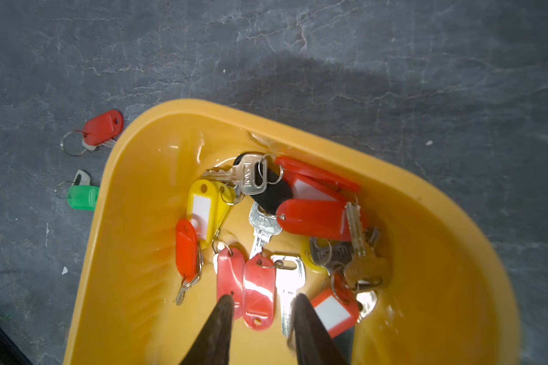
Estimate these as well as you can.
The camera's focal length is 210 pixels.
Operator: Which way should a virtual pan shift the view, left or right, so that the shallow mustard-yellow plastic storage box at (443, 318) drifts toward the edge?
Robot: left
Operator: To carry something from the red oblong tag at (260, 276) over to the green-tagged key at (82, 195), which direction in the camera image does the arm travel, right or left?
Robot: left
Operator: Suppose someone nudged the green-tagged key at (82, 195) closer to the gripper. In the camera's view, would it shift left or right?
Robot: right
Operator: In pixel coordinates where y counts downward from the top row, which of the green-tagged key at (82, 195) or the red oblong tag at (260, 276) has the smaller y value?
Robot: the green-tagged key
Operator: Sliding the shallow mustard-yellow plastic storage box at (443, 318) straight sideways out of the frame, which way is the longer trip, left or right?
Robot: left
